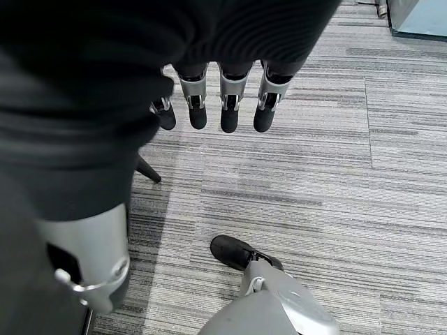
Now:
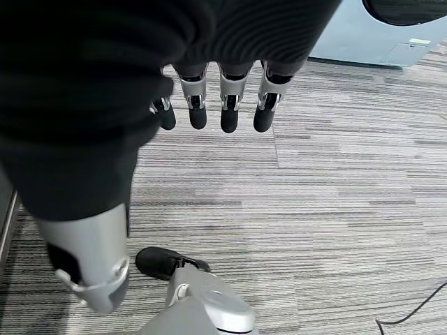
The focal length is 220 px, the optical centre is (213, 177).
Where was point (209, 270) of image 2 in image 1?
[283, 269]
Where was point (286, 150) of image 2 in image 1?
[383, 147]
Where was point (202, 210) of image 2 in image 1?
[276, 206]
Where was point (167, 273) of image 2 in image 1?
[240, 263]
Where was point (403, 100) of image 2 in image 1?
out of view
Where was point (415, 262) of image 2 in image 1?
out of view
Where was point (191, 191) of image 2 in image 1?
[266, 185]
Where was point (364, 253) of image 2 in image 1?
out of view
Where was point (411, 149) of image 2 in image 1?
out of view
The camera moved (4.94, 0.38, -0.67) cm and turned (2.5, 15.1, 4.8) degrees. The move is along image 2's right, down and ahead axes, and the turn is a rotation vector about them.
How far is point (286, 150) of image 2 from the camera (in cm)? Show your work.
Match in image 1: (383, 147)
Lens distortion: small
Without the rotation = (383, 147) rotated by (-2.5, -15.1, -4.8) degrees = (302, 150)
Parallax in x = 302 - 286 = 16 px
Pixels from centre = 302 - 213 = 89 px
Depth = (focal length * move right - pixels from centre * move ahead) / parallax = (220 * 4.94 - 89 * (-0.67)) / 16 = (1086.8 - (-59.63)) / 16 = 1146.43 / 16 = 71.7 cm
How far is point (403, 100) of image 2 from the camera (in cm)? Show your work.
Match in image 1: out of view, so can't triangulate
Estimated depth: about 87.9 cm
